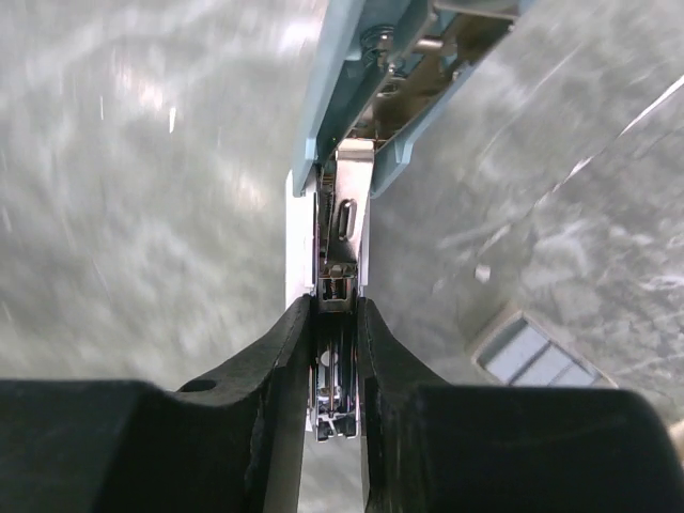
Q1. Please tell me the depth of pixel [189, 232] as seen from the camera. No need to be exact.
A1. 7 in.

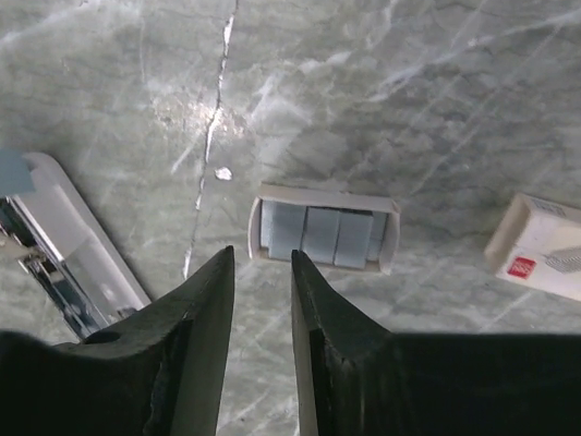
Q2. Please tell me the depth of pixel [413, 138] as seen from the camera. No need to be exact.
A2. 7 in.

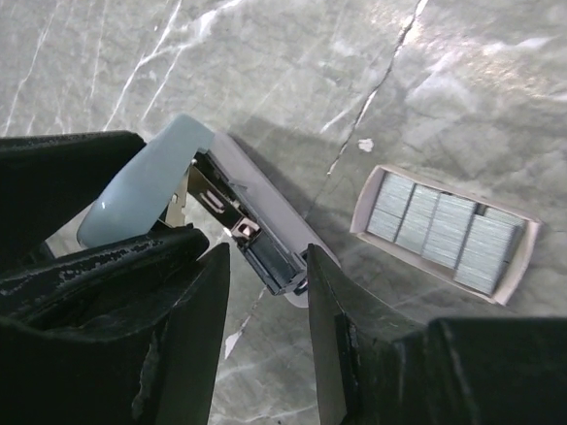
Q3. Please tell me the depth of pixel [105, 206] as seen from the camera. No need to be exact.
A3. 4 in.

